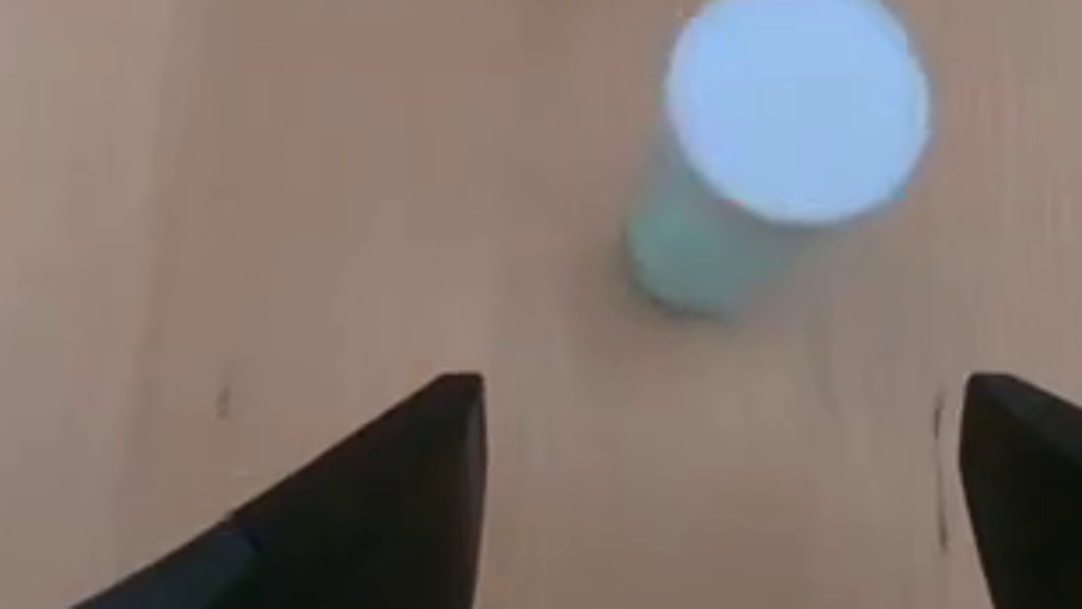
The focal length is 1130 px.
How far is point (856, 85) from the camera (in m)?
0.115
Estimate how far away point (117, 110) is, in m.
0.170
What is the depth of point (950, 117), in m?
0.186
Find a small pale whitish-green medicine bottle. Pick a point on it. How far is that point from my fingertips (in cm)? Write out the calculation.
Where the fingertips would meet: at (741, 450), depth ≈ 10.9 cm
Small pale whitish-green medicine bottle: at (793, 134), depth ≈ 11.3 cm
Ahead = object depth - fingertip depth = 11.3 - 10.9 = 0.4 cm
Right of the fingertips ≈ 0.6 cm
Down from the fingertips ≈ -3.1 cm
Straight-line distance = sqrt(ahead^2 + right^2 + down^2) = sqrt(0.4^2 + 0.6^2 + (-3.1)^2) = 3.2 cm
